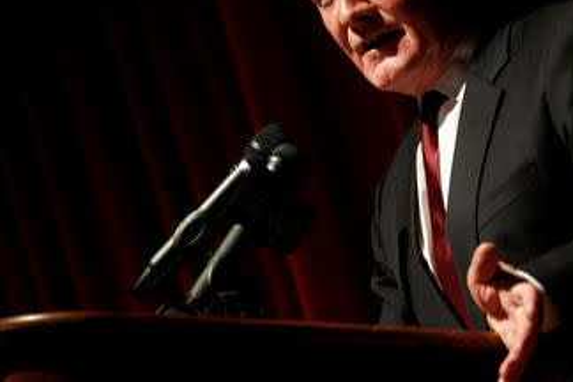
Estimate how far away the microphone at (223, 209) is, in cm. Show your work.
Edge pixels: (282, 126), (137, 297)
Actual size across the view ≈ 19.5 cm
Size in pixels = √((282 - 137)² + (297 - 126)²) = 224 px
Focal length ≈ 3980 px
Depth = focal length · actual size / size in pixels = 3980 · 19.5 / 224 = 346.5 cm
